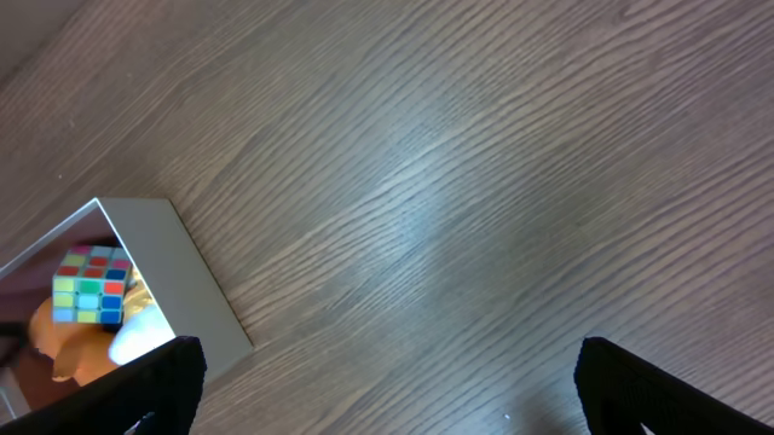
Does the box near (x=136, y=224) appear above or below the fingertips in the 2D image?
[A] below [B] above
B

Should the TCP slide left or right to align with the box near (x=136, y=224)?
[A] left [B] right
A

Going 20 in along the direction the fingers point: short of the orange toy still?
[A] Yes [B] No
B

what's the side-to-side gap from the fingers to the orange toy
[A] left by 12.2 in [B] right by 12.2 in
A

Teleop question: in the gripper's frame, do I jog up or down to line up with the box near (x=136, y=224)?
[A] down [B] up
A

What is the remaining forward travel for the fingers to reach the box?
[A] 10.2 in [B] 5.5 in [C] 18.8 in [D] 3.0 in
A

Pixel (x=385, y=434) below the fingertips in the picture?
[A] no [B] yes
B

